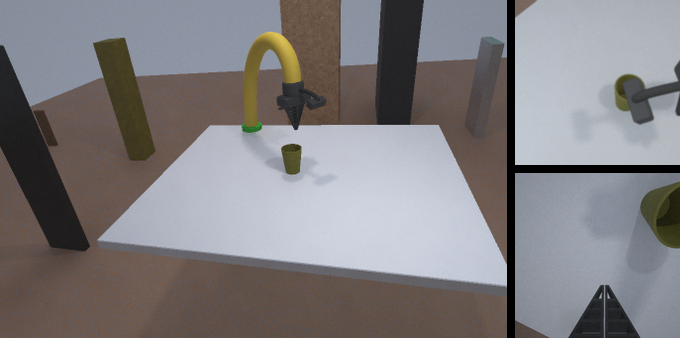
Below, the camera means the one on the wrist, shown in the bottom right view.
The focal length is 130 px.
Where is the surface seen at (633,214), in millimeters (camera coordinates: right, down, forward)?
(59, -67, 200)

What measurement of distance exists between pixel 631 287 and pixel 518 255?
235mm

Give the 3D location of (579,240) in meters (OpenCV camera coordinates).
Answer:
(-0.031, -0.026, 0.226)

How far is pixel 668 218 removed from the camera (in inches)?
7.19

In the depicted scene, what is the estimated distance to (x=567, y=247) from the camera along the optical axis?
233 millimetres

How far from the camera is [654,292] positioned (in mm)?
281

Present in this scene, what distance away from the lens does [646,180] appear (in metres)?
0.177

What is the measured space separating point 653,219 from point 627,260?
0.130m

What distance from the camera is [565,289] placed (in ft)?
0.927

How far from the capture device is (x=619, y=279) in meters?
0.265

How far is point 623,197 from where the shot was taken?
189 mm

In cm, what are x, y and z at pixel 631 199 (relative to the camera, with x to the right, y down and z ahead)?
(5.2, -8.7, 19.0)

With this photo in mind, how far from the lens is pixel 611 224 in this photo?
0.688 ft

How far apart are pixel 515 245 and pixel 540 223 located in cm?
6.5

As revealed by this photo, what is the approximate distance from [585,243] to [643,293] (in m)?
0.177

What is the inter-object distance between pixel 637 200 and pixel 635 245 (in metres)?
0.077

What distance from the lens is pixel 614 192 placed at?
0.187m
